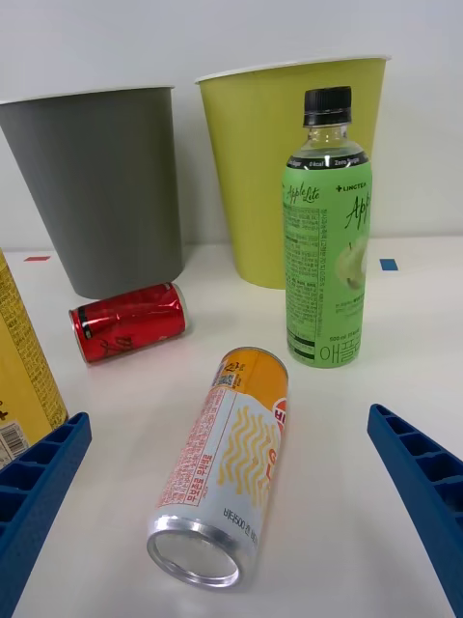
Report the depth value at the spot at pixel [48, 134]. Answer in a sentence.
It's roughly 14.7 inches from the lens.
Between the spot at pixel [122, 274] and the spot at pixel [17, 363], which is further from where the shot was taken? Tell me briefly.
The spot at pixel [122, 274], by depth.
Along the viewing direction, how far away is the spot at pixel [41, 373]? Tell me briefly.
Somewhere near 9.2 inches.
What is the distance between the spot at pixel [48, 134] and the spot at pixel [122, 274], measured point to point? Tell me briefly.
Estimated: 6.7 inches.
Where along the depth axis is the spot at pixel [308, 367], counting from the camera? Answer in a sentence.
It's 12.8 inches away.
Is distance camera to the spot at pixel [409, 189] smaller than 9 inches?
no
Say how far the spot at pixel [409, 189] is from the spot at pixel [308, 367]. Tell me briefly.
Just about 14.2 inches.
